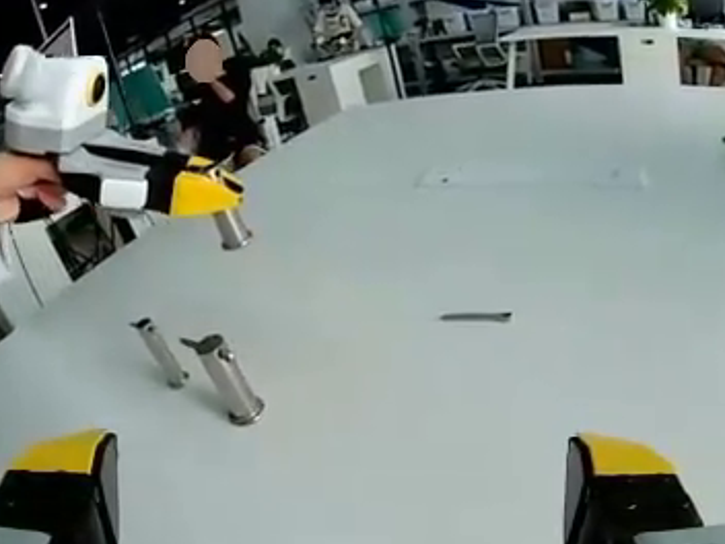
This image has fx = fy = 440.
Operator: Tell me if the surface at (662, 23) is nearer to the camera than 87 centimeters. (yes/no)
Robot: no
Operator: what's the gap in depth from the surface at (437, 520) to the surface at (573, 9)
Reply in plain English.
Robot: 364.2 centimeters.
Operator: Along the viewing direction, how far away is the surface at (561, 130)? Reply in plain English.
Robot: About 63.3 centimeters.
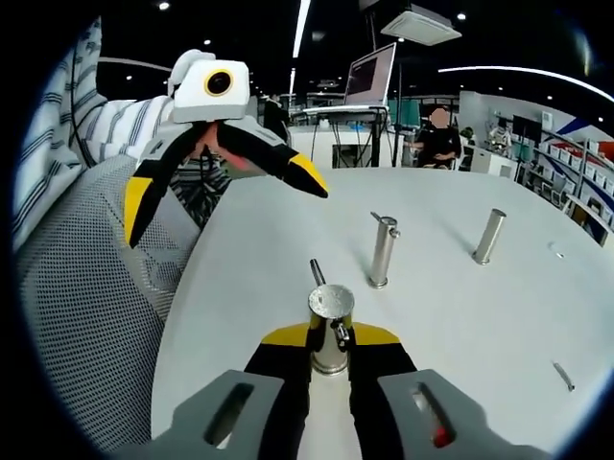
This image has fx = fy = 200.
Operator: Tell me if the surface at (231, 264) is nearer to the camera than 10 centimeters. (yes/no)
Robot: no
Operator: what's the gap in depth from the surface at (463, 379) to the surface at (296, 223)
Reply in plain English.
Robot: 18.1 centimeters.
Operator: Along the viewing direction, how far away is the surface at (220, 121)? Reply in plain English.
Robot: About 16.5 centimeters.
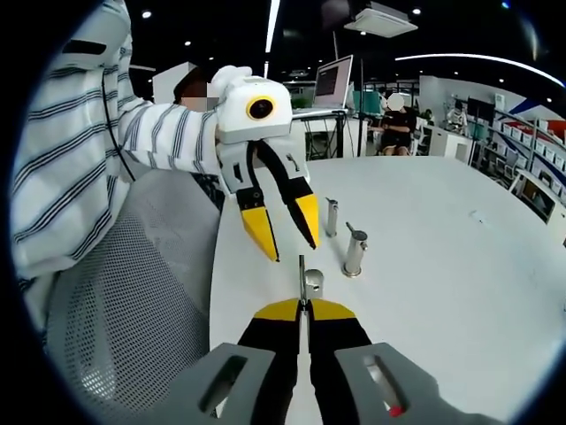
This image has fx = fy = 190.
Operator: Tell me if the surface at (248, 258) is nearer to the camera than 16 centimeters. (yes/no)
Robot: no
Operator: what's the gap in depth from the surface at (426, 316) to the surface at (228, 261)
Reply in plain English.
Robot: 10.4 centimeters.
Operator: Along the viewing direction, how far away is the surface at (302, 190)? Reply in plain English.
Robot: About 17.5 centimeters.
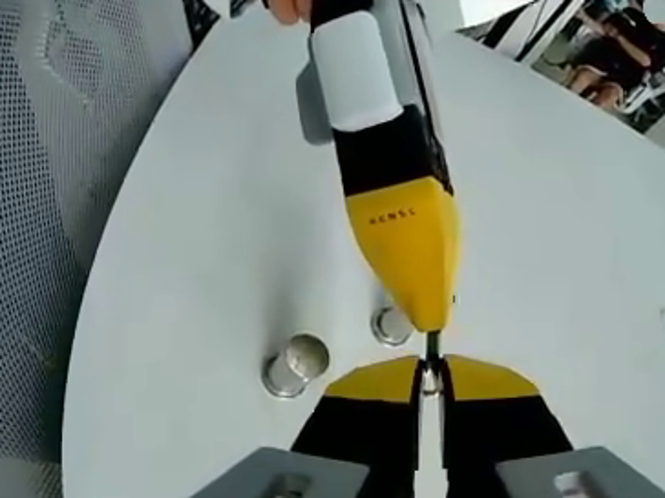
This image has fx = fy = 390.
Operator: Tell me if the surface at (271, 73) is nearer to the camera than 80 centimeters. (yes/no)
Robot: yes
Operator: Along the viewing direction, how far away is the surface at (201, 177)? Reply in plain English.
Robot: About 25.8 centimeters.
